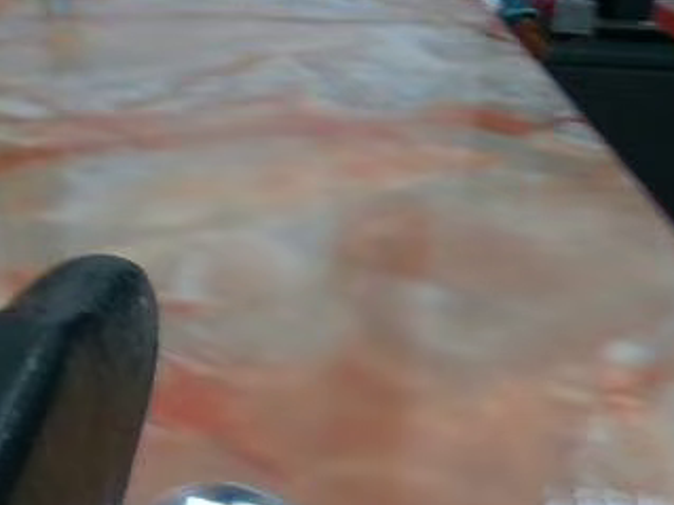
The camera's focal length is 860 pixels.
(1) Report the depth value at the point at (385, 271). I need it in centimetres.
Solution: Roughly 29.7 centimetres from the viewpoint.
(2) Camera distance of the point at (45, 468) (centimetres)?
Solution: Close to 6.3 centimetres.
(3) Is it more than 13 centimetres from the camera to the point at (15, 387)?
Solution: No
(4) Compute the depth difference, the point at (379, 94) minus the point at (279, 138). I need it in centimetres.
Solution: Approximately 8.5 centimetres.
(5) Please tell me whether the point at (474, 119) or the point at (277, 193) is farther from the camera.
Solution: Farther: the point at (474, 119)
